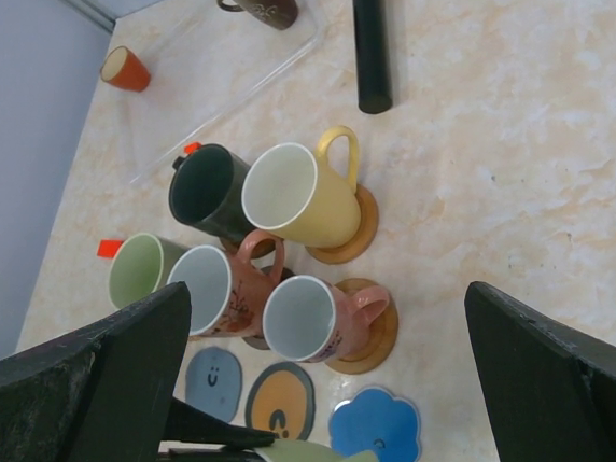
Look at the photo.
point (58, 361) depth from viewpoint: 8.5 centimetres.
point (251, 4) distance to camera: 58.6 centimetres.
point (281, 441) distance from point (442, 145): 30.5 centimetres.
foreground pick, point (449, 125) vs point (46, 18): Point (449, 125).
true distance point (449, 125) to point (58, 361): 43.2 centimetres.
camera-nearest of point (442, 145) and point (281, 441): Point (281, 441).
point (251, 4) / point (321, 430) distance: 50.1 centimetres.
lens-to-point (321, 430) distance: 43.6 centimetres.
